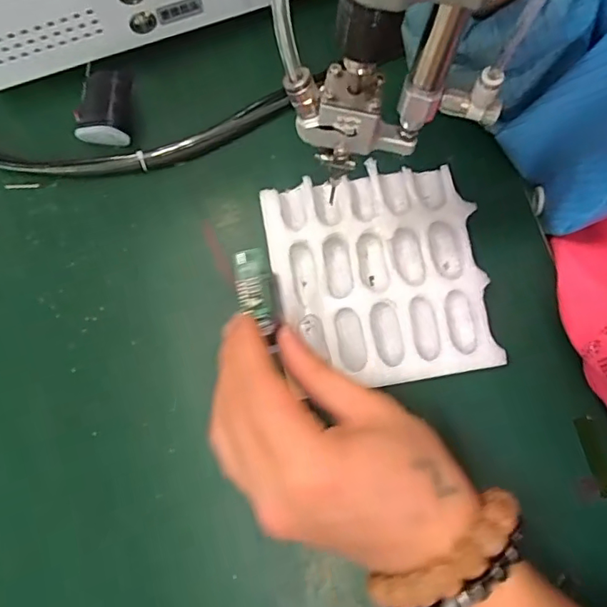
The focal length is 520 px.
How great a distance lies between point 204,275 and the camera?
33.4cm

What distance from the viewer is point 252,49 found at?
37.8cm

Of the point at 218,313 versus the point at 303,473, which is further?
the point at 218,313

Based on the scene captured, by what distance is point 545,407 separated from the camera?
0.33 metres

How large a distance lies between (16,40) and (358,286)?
25.6 centimetres

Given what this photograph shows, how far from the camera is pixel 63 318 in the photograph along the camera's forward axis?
32.7 centimetres

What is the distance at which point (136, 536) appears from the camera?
0.30m

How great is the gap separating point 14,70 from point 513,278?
35.6cm

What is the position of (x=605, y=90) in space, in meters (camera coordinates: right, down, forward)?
(0.143, -0.101, 0.245)

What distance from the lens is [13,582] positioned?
0.967ft

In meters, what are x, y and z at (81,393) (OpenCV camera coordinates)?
(-0.136, 0.055, 0.316)

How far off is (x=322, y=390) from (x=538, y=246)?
0.675 ft

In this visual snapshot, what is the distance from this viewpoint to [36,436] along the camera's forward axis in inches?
12.08

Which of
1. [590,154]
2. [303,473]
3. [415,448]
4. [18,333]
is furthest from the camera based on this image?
[18,333]

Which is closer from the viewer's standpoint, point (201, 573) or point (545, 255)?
point (201, 573)

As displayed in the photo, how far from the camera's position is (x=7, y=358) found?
0.32 metres

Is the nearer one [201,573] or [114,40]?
[201,573]

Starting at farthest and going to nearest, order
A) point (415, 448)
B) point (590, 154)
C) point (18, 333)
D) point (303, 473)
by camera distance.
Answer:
point (18, 333) > point (590, 154) > point (415, 448) > point (303, 473)

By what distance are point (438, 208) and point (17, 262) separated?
0.27 meters

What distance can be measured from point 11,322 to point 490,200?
1.073 feet

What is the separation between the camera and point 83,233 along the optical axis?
34.0 centimetres

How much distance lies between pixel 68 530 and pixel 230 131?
26.7 cm

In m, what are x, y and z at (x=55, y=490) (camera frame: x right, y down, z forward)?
(-0.145, 0.110, 0.302)
